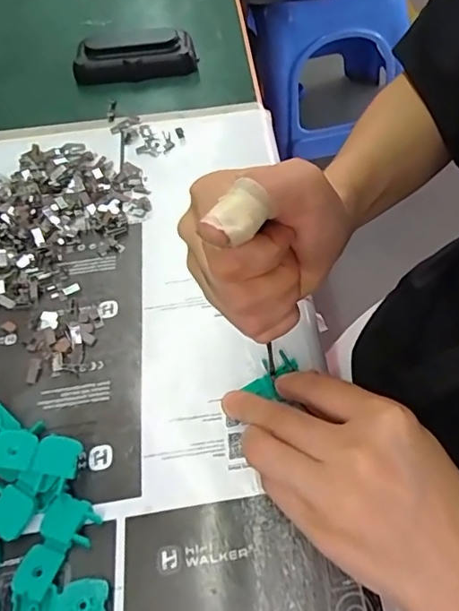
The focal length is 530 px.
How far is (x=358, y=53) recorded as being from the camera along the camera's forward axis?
57.70 inches

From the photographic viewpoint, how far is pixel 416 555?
22.0cm

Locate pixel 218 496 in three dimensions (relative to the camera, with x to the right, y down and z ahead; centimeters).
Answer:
(-0.4, 9.3, 28.1)

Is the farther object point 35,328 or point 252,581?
point 35,328

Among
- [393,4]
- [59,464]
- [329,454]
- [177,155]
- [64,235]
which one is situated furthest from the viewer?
[393,4]

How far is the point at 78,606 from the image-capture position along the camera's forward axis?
0.853 feet

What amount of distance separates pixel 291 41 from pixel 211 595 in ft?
3.29

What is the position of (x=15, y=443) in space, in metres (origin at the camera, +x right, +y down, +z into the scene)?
(-0.108, 0.068, 0.291)

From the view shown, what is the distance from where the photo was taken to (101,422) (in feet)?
1.01

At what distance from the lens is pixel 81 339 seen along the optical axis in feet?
1.09

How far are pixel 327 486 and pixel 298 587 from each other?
0.06m

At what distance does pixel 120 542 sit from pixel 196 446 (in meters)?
0.06

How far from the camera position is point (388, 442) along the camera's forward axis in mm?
219

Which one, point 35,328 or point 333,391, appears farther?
point 35,328

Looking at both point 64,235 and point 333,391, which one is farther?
point 64,235

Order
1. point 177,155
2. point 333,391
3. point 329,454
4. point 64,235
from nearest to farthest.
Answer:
point 329,454 → point 333,391 → point 64,235 → point 177,155

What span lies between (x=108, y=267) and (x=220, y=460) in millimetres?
150

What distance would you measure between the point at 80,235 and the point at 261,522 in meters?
0.22

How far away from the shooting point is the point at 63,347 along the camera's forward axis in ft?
1.09

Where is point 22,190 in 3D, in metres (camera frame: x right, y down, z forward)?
(-0.152, -0.087, 0.395)

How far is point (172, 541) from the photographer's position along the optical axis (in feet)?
0.90

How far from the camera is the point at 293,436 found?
244 mm

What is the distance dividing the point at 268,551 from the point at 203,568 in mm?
31
